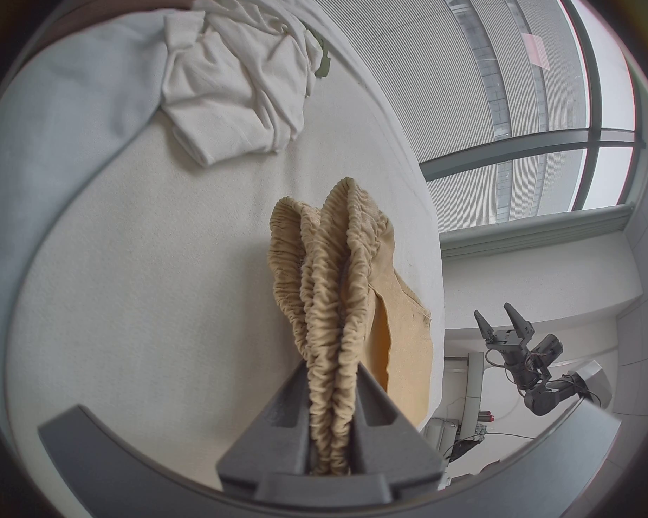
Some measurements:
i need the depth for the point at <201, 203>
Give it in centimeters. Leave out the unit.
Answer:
9.0
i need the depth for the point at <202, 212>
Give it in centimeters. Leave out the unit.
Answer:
9.0
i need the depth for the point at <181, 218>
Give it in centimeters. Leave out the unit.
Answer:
8.0
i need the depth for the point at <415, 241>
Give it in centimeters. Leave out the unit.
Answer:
45.3
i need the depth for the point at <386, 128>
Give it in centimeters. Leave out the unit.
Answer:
44.6
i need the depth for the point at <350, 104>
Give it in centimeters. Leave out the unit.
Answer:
27.8
